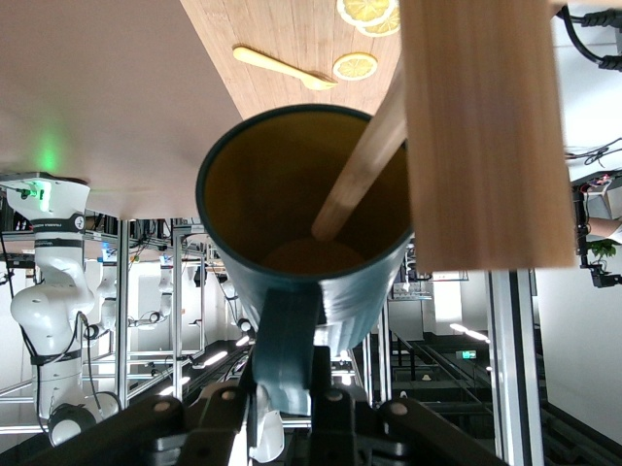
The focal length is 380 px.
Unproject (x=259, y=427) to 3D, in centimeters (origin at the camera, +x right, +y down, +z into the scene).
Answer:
(-2.0, 7.0, 13.7)

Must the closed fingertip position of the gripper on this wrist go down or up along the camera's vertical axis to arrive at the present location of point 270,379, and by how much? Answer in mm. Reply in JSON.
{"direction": "up", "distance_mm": 22}

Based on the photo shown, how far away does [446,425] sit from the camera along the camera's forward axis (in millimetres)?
102

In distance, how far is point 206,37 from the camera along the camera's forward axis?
42.4 centimetres

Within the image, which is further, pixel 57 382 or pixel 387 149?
pixel 57 382

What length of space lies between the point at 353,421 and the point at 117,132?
0.77 m

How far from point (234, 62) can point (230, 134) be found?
1.311ft

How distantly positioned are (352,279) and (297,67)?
45.2 cm

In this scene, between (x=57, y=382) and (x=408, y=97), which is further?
(x=57, y=382)

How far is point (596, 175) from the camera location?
47.82 inches

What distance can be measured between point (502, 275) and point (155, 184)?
38.34 inches

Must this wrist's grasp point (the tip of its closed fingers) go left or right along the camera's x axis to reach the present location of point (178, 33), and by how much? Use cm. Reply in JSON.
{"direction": "left", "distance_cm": 14.9}

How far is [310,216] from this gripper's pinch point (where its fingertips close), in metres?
0.08

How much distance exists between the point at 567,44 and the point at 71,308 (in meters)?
1.19

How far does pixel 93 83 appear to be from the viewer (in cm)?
53.8

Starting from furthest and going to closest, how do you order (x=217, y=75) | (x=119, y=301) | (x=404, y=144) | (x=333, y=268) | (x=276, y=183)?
(x=119, y=301) → (x=217, y=75) → (x=333, y=268) → (x=276, y=183) → (x=404, y=144)

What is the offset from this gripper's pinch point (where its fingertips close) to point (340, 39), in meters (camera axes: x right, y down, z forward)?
(0.041, -0.293, 0.272)

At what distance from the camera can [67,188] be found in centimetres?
101.1

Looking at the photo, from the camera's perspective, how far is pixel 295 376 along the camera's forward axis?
106mm

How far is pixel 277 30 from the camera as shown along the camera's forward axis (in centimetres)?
41.7

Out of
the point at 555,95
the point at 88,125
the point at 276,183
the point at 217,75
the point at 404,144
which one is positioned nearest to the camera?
the point at 555,95

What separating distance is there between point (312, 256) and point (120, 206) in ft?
4.62

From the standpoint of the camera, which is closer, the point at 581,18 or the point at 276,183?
the point at 276,183

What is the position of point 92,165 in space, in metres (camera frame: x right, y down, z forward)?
(-0.539, -0.175, 0.911)

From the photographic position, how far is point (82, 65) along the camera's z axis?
494mm

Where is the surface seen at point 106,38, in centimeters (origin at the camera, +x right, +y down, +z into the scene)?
(-24.6, -23.6, 44.2)

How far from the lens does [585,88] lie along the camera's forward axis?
0.63 meters
